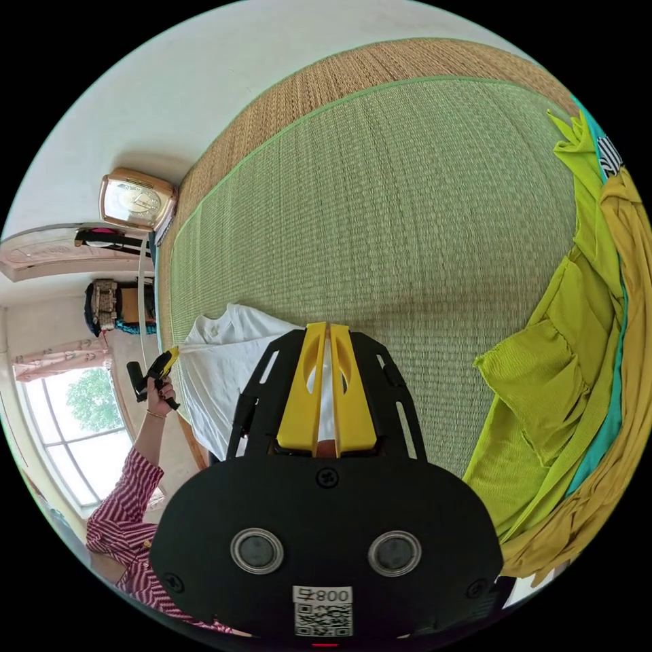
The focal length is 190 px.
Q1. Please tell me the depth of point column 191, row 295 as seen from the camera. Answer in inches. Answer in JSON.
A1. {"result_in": 18.9}

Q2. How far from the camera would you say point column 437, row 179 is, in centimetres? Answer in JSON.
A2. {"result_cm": 14.8}

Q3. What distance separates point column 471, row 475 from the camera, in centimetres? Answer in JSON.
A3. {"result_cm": 14.6}

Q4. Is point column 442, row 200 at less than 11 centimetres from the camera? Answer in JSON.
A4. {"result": false}

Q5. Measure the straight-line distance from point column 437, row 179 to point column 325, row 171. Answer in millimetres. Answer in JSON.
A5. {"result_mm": 153}

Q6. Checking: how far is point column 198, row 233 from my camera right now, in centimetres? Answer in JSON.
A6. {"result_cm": 42.9}

